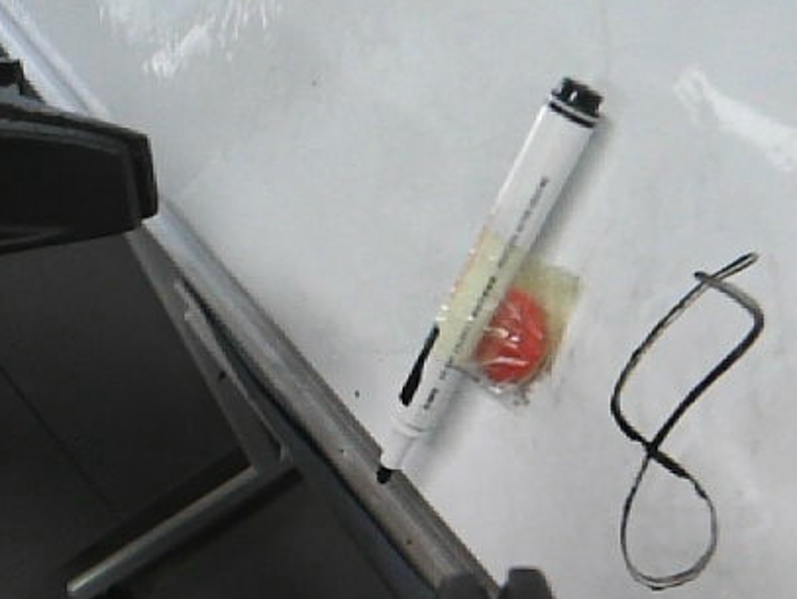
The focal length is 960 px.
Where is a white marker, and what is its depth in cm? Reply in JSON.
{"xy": [564, 126], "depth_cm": 25.9}
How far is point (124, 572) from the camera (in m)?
1.327
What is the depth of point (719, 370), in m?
0.249
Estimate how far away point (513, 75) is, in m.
0.295
